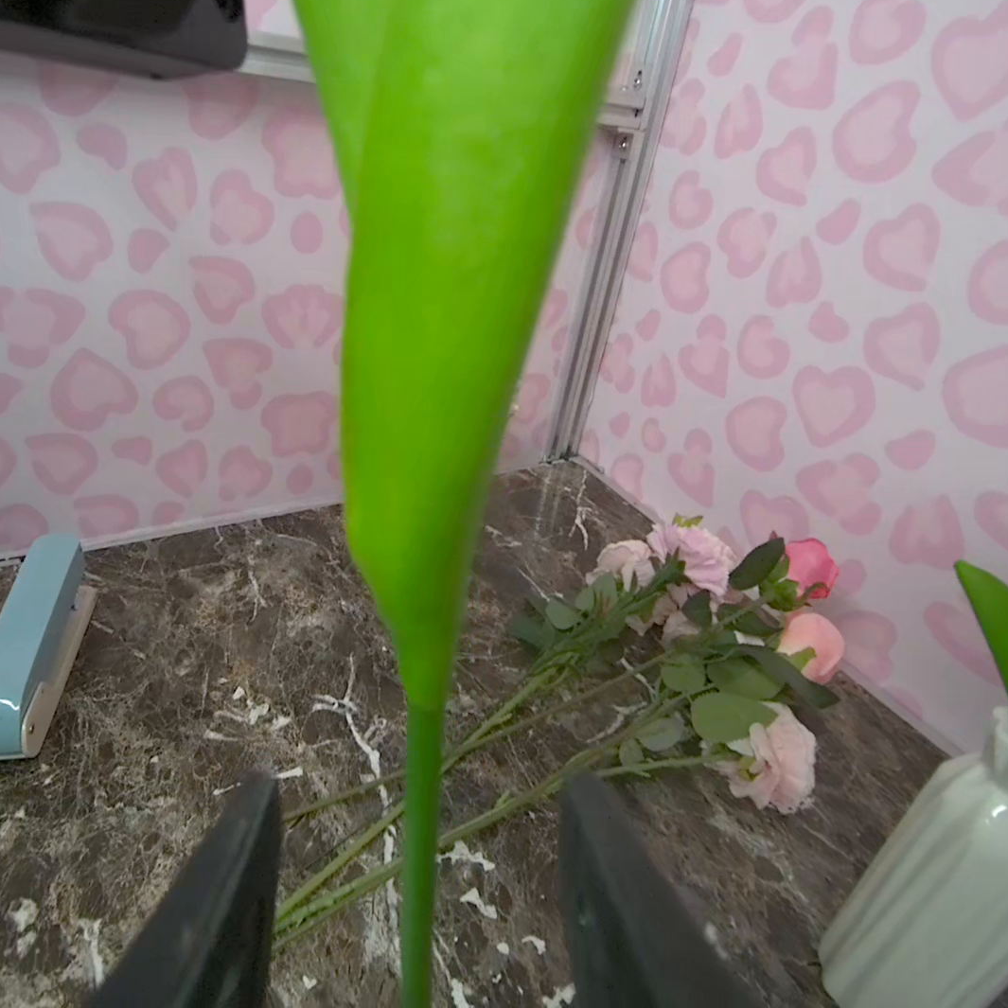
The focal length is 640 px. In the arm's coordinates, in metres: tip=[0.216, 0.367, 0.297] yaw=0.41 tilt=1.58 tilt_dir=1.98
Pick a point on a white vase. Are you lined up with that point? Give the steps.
White vase: pixel (986, 872)
Spot straight below the gripper: (406, 891)
Error right in the image: about 0.257 m
Error up in the image: about 0.104 m
Image right, in the arm's axes = (cos(yaw), sin(yaw)) = (cos(0.41), sin(0.41)) = (0.917, 0.399)
Image up, in the arm's axes = (-sin(yaw), cos(yaw)) = (-0.399, 0.917)
Move = error right * image right + error up * image up = 0.257 * (0.917, 0.399) + 0.104 * (-0.399, 0.917) = (0.194, 0.198) m
Goal = tip + move = (0.216, 0.367) + (0.194, 0.198) = (0.410, 0.565) m
Distance to move = sqrt(0.194^2 + 0.198^2) = 0.277 m
Lined up (within 0.02 m)? 0.277 >= 0.02, so no
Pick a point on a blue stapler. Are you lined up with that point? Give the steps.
Blue stapler: pixel (15, 690)
Spot straight below the gripper: (406, 891)
Error right in the image: about -0.222 m
Error up in the image: about 0.221 m
Image right, in the arm's axes = (cos(yaw), sin(yaw)) = (cos(0.41), sin(0.41)) = (0.917, 0.399)
Image up, in the arm's axes = (-sin(yaw), cos(yaw)) = (-0.399, 0.917)
Move = error right * image right + error up * image up = -0.222 * (0.917, 0.399) + 0.221 * (-0.399, 0.917) = (-0.292, 0.114) m
Goal = tip + move = (0.216, 0.367) + (-0.292, 0.114) = (-0.076, 0.481) m
Distance to move = sqrt((-0.292)^2 + 0.114^2) = 0.313 m
Lined up (within 0.02 m)? 0.313 >= 0.02, so no
